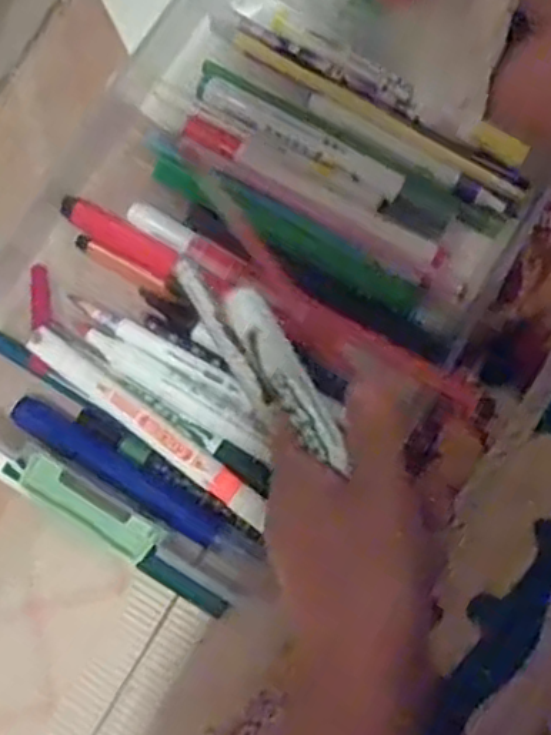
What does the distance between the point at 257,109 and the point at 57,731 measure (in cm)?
32.3

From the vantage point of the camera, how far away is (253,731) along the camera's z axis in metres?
0.403

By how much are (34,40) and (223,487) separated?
26.6 cm

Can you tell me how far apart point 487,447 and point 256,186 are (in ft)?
0.576

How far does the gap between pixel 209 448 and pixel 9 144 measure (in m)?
0.198

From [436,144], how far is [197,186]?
4.87 inches

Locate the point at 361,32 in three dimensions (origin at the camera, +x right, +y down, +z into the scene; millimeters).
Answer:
(45, -174, 469)

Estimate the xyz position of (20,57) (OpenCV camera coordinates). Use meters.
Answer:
(-0.139, -0.169, 0.493)

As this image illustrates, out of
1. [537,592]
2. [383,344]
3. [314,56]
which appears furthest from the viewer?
[314,56]

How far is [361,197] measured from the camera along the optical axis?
1.523ft

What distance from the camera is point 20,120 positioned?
488 mm

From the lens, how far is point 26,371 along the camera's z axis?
45.5cm

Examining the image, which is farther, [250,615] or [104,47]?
[104,47]

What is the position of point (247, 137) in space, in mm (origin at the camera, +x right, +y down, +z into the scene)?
(-14, -120, 472)

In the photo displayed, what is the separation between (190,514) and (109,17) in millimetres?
273

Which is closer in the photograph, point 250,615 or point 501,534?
point 501,534

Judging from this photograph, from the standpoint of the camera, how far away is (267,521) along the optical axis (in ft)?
1.417

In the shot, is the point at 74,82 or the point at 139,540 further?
the point at 74,82

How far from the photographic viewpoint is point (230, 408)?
1.447ft

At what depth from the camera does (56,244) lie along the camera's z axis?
1.543ft

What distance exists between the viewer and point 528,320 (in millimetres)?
412

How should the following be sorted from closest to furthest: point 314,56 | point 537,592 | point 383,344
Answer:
point 537,592
point 383,344
point 314,56

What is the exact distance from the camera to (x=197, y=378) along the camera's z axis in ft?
1.456
